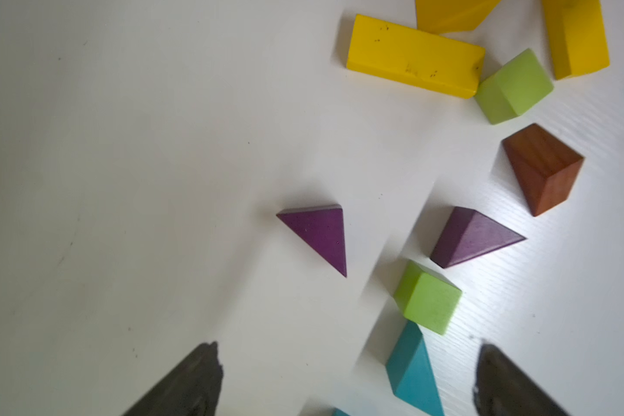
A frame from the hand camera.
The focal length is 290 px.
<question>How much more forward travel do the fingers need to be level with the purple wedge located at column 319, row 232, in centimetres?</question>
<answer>Roughly 9.6 centimetres.</answer>
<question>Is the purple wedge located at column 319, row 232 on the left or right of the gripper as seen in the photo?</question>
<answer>Left, no doubt.</answer>
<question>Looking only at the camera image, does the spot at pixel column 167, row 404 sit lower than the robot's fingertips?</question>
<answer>Yes.</answer>
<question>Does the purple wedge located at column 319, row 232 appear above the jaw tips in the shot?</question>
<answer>Yes.</answer>
